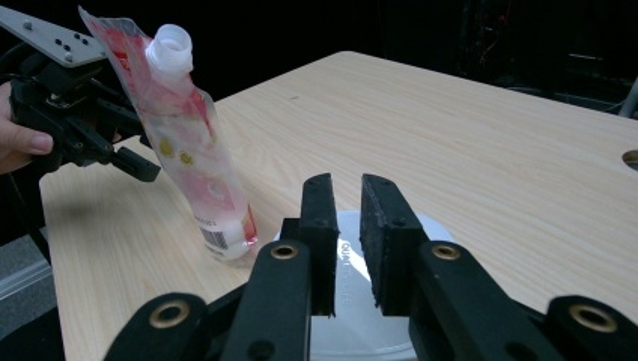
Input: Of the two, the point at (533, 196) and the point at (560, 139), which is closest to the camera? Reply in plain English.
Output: In the comparison between the point at (533, 196) and the point at (560, 139), the closer to the camera is the point at (533, 196).
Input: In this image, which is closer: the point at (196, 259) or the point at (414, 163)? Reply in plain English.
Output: Between the point at (196, 259) and the point at (414, 163), the one that comes first in depth is the point at (196, 259).
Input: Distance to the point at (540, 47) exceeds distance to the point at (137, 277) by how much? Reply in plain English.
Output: From the viewpoint, the point at (540, 47) is farther than the point at (137, 277) by approximately 1240 millimetres.
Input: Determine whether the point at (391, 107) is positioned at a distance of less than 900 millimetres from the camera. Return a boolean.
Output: True
